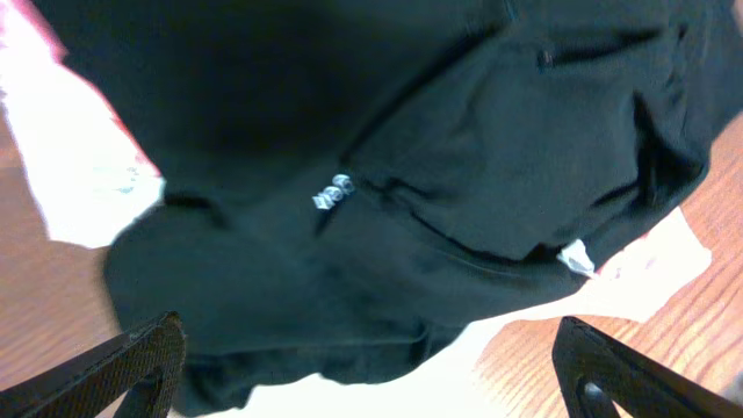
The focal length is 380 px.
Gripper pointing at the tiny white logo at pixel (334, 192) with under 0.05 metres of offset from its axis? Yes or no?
yes

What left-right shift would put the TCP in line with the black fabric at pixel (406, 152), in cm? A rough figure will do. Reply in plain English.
Lining my fingers up with the black fabric at pixel (406, 152) takes a sideways move of 2 centimetres to the right.

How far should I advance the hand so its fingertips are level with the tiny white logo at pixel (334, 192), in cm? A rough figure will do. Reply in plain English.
Along the tool axis, the tiny white logo at pixel (334, 192) sits beyond the tool tip by 13 centimetres.

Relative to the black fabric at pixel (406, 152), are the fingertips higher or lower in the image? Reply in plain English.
The fingertips are lower in the image.

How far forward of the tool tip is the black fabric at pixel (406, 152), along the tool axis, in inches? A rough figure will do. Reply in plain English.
The approach depth from the fingertips to the black fabric at pixel (406, 152) is about 5 inches.

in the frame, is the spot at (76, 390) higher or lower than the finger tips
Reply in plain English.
The spot at (76, 390) is lower in the frame.

